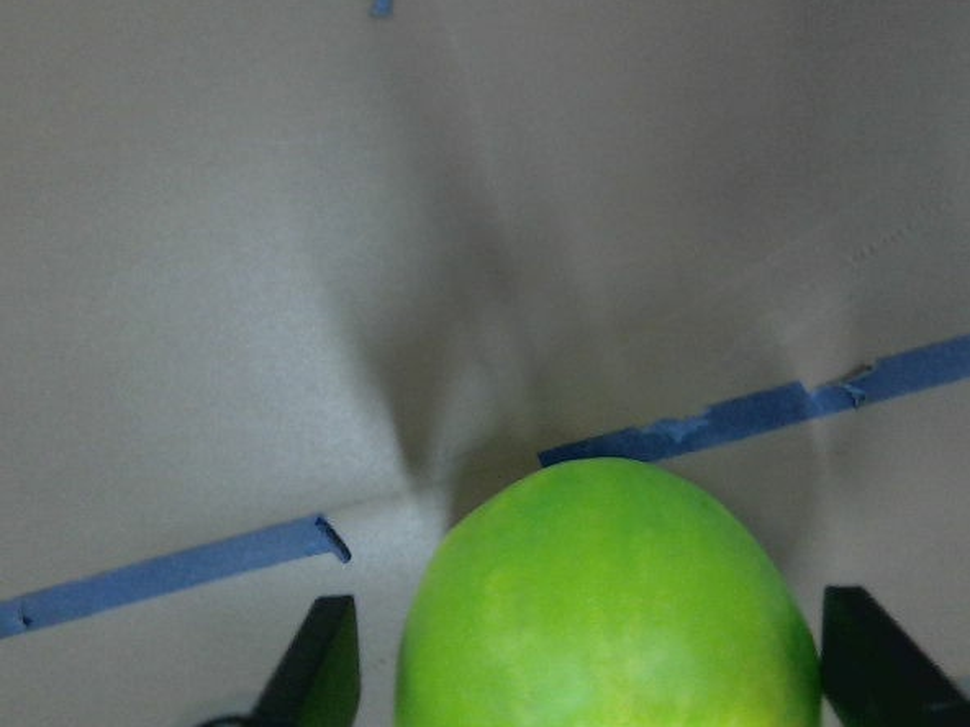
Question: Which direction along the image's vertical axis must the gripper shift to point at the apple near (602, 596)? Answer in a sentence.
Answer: Shift up, then it points at the apple near (602, 596).

